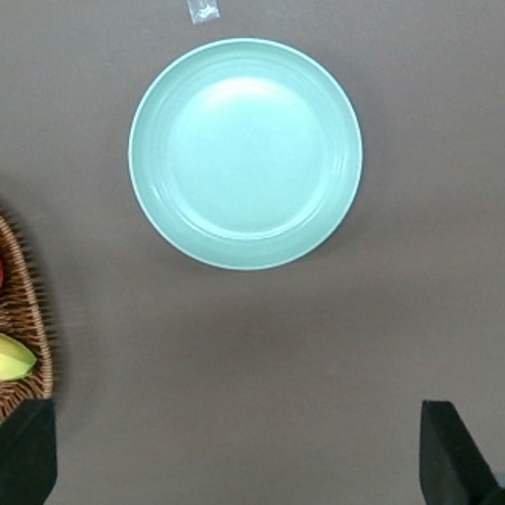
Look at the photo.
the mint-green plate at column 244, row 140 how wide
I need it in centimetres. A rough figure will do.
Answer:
20
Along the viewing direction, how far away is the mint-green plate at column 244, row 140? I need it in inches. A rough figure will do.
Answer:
21
